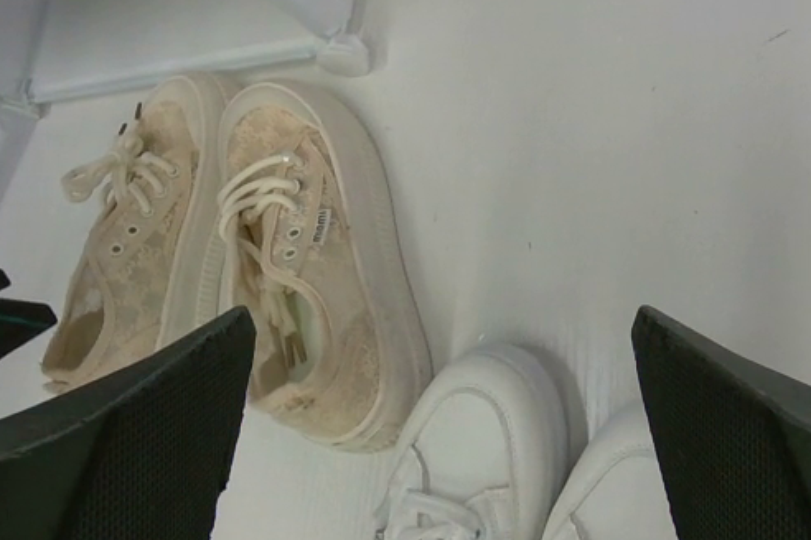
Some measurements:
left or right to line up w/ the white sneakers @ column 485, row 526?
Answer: right
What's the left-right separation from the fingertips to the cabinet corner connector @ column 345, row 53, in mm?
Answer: left: 64 mm
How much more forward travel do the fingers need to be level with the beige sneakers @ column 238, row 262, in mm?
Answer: ~133 mm
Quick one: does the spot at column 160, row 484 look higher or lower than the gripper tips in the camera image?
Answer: lower
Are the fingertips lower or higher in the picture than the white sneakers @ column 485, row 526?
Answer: higher
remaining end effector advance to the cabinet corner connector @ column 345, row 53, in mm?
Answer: ~283 mm
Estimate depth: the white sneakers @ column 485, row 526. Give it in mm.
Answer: ~279 mm
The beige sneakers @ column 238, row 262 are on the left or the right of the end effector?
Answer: left
